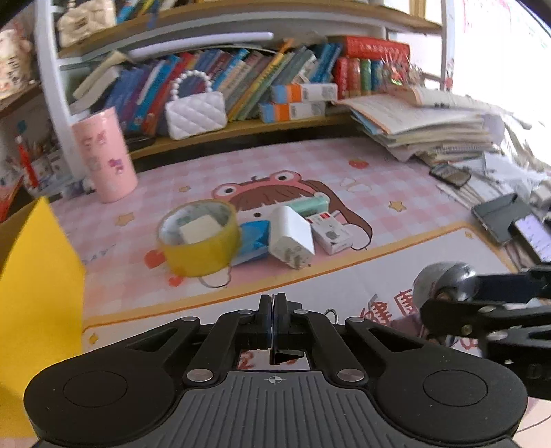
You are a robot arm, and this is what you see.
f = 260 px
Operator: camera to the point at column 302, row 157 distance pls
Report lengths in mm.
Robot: Close to 460 millimetres.
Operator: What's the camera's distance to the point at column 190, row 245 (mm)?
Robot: The camera is 232 millimetres from the point at column 190, row 245.
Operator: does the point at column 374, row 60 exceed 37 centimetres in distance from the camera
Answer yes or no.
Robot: Yes.
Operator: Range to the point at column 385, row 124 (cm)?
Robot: It's about 36.3 centimetres away.
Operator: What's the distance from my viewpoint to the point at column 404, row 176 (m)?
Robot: About 0.391 metres.
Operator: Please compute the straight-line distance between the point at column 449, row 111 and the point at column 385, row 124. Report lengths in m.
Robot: 0.155 metres or so.
